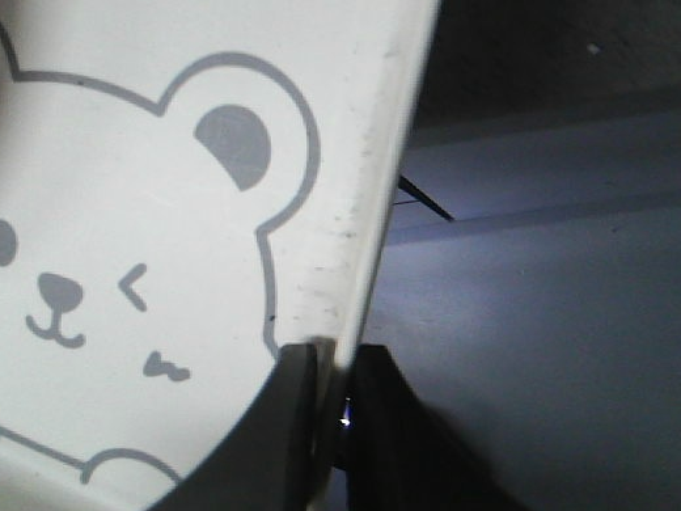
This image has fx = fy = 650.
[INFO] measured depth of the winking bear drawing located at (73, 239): 137 mm
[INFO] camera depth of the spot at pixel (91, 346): 139 mm
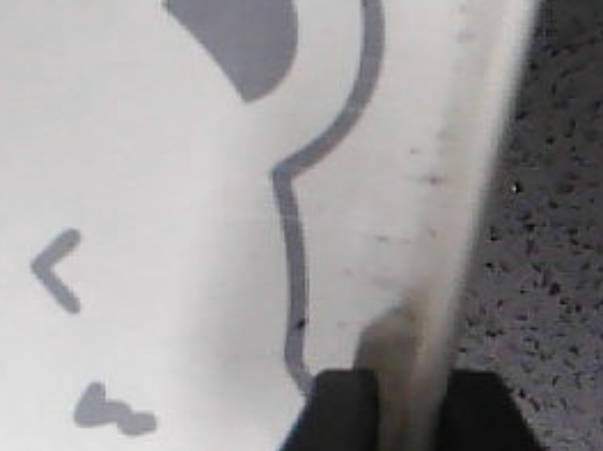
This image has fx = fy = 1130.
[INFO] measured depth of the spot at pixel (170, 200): 129 mm
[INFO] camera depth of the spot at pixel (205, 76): 125 mm
